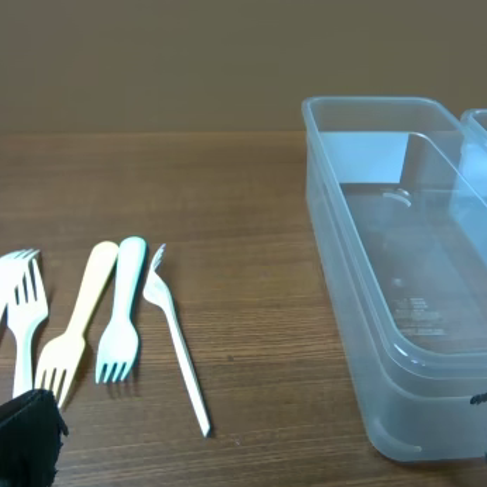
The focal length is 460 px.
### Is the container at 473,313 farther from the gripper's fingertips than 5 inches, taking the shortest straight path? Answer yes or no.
yes

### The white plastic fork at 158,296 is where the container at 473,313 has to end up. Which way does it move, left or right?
left

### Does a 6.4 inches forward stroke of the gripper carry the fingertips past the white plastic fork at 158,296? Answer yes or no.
no

